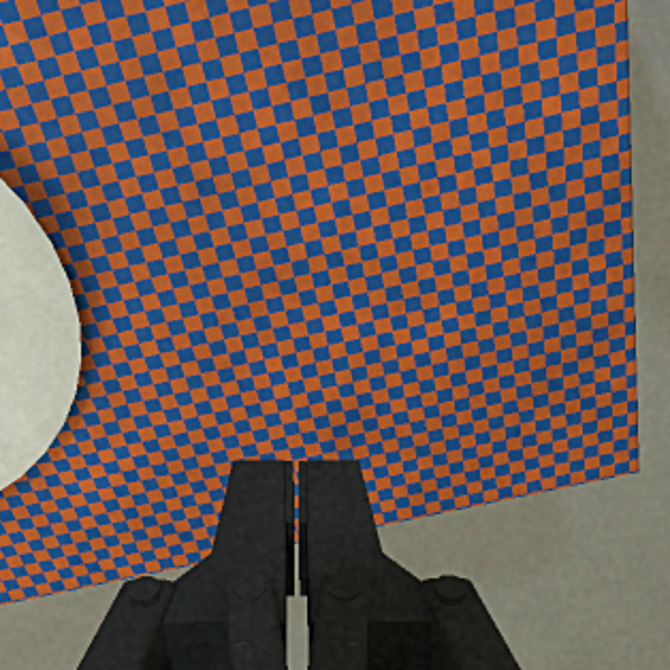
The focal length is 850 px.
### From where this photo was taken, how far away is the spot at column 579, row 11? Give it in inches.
It's roughly 16.0 inches from the lens.

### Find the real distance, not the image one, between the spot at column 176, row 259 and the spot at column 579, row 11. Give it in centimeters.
Somewhere around 23.3 centimeters.

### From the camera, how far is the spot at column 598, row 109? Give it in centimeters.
About 43.0 centimeters from the camera.

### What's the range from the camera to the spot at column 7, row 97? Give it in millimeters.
Depth: 394 millimeters.

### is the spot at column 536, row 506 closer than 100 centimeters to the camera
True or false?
false

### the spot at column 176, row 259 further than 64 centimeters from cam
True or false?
false

